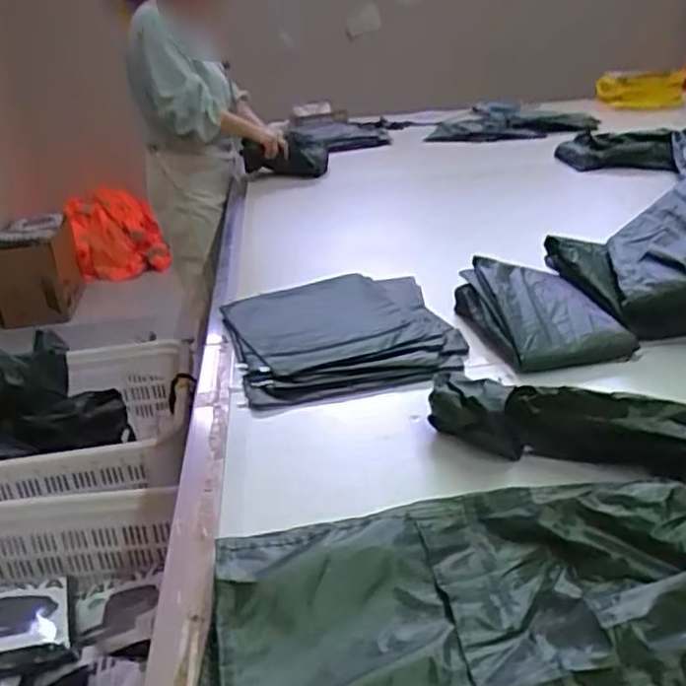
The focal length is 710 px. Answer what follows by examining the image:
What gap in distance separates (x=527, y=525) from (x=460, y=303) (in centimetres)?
54.9

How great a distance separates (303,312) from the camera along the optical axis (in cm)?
119.5

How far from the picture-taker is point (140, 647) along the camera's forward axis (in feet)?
4.259

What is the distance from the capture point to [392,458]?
82.1 centimetres

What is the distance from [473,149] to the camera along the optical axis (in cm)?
231.7

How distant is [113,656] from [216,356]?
623 millimetres

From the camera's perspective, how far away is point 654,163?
1845 mm

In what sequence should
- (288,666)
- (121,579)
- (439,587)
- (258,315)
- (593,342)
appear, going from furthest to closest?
1. (121,579)
2. (258,315)
3. (593,342)
4. (439,587)
5. (288,666)

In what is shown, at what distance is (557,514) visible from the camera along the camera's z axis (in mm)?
666

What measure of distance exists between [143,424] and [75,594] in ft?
2.750

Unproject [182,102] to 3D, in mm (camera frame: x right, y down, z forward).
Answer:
(-410, -615, 1812)

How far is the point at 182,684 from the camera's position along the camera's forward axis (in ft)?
1.857

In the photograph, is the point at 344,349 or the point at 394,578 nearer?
the point at 394,578

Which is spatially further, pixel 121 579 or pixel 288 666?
pixel 121 579

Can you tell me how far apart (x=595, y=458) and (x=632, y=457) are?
3.9 centimetres

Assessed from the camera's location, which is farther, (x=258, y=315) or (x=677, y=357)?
(x=258, y=315)

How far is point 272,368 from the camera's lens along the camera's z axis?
3.260ft

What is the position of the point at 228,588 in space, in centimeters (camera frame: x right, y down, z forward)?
(-9.7, 20.7, 59.7)

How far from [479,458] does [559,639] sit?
28.8cm

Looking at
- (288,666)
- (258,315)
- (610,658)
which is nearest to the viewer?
(610,658)

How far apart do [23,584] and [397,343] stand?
95.1 cm

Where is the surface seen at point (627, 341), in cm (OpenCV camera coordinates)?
(39.7, -0.2, 98.8)

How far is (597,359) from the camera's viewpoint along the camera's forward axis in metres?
0.978
